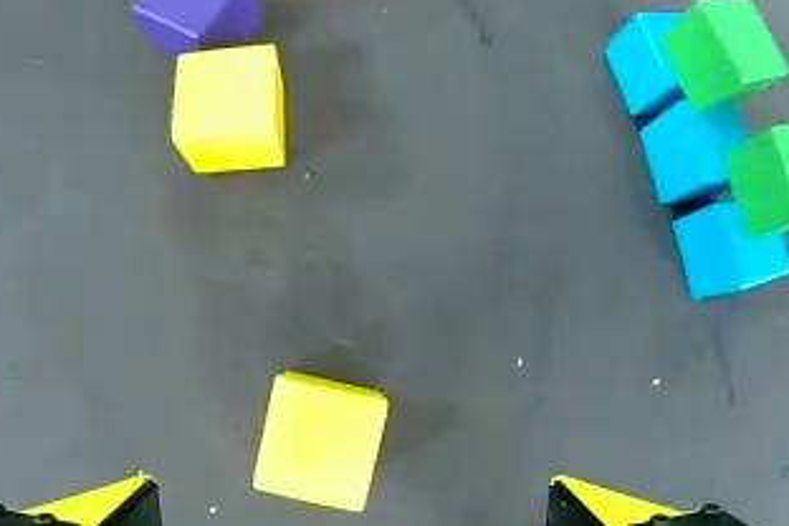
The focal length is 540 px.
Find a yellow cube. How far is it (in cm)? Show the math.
Pixel: (319, 438)
Opposite edges: (264, 429), (377, 455)
Size in pixels = sqrt((377 - 264)^2 + (455 - 429)^2) = 116 px
Real size: about 2.9 cm
Distance = focal length * real size / size in pixels = 540 * 2.9 / 116 = 13.5 cm
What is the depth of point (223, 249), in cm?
16.5
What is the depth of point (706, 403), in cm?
16.8
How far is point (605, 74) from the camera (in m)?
0.180
